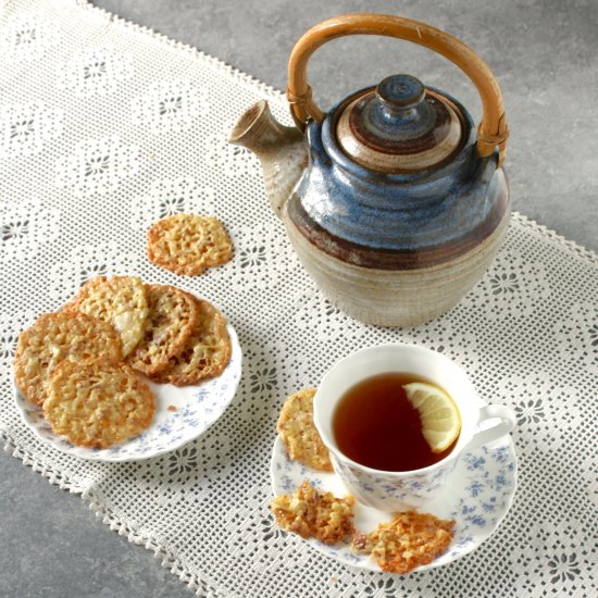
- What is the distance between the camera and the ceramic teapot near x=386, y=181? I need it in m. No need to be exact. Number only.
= 0.87
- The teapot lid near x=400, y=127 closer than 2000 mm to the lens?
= Yep
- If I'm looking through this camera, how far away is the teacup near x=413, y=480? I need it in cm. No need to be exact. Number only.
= 82
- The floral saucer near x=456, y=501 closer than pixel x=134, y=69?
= Yep
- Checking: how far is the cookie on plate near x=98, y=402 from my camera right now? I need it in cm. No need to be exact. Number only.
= 92
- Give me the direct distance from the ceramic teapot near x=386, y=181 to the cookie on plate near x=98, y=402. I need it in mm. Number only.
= 230
